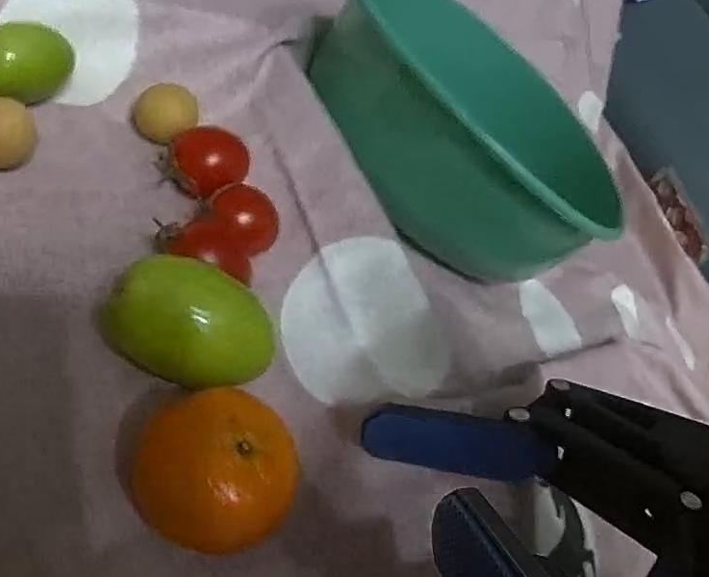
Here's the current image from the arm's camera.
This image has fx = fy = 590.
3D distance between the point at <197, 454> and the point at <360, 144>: 18.0 cm
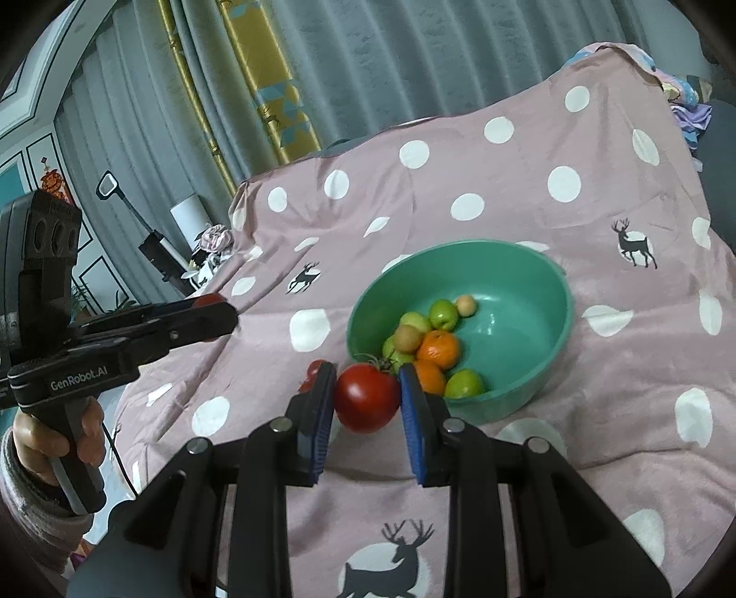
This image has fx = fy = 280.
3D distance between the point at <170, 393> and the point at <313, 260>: 39.2 cm
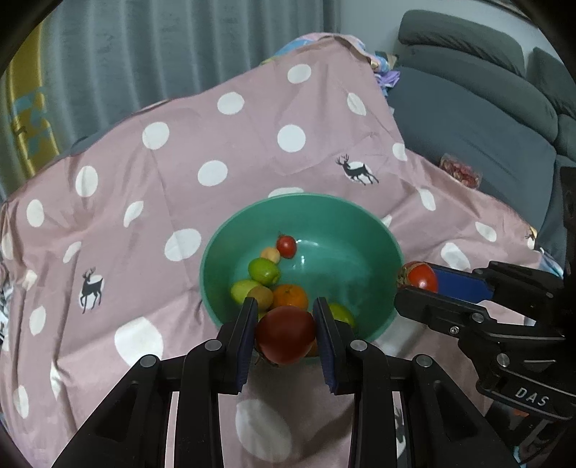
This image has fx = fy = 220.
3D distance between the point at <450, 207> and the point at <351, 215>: 36.1 cm
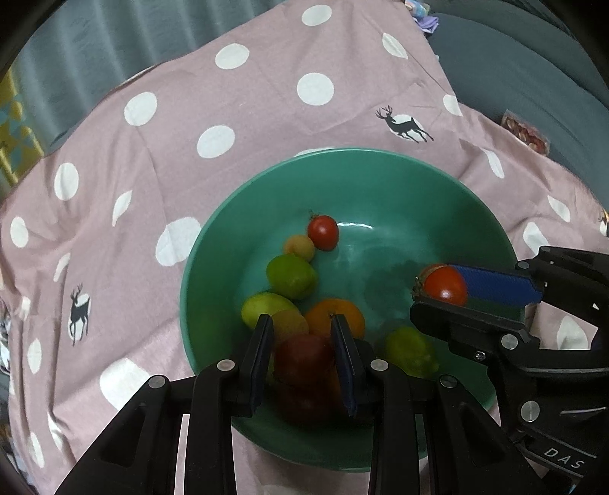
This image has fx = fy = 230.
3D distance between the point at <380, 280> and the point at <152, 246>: 26.5 cm
